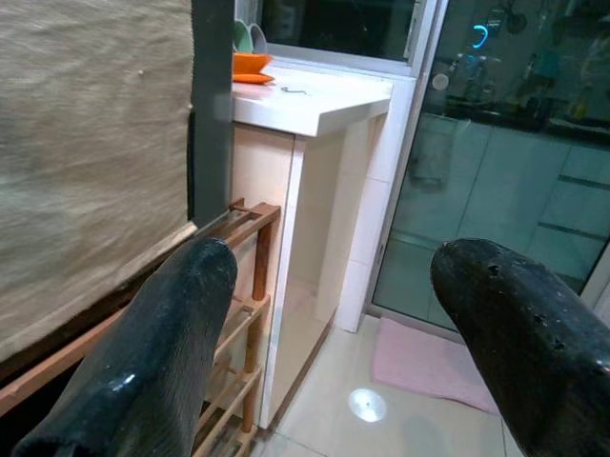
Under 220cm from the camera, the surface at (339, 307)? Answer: Yes
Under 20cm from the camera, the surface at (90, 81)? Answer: No
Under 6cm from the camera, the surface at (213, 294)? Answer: No
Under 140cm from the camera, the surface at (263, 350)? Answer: Yes
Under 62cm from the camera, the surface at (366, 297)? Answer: No
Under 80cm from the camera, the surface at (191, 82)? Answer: Yes
